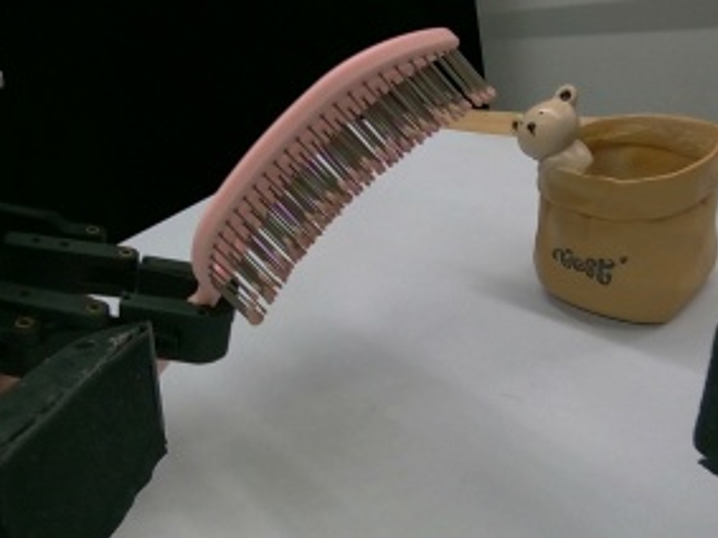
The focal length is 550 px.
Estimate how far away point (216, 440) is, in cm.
27.7
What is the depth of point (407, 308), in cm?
32.4
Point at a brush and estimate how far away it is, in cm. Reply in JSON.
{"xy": [331, 153], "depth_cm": 17.7}
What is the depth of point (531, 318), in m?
0.287
